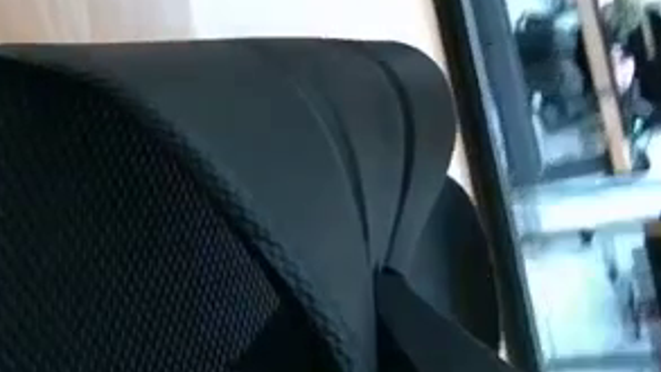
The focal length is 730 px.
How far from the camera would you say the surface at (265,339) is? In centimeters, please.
8.0 centimeters
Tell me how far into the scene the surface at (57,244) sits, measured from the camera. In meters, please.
0.114 meters
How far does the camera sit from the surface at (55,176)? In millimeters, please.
113 millimeters
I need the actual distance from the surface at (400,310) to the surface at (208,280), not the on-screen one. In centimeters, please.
4.6 centimeters
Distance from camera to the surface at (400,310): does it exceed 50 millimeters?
yes
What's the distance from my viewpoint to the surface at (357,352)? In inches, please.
3.1 inches
